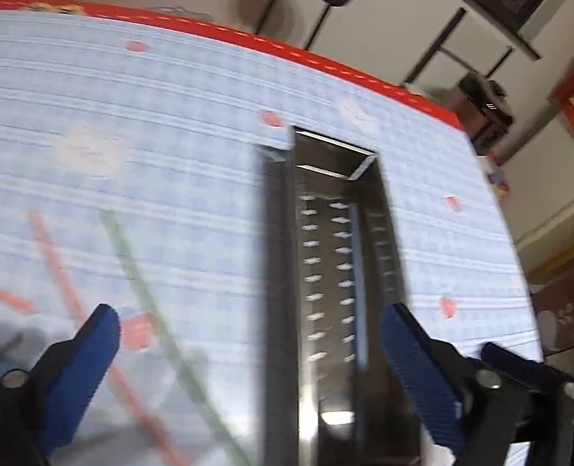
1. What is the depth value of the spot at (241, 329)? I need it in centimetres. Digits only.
23.5
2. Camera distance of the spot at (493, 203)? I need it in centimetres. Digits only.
48.7
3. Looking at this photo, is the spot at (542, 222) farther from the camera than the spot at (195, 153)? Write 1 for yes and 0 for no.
1
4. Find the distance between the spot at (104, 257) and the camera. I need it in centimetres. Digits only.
21.6
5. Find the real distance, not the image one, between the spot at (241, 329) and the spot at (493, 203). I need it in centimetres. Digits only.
45.7
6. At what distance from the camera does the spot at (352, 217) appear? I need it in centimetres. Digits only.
33.1
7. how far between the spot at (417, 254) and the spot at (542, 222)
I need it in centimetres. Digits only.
153.2
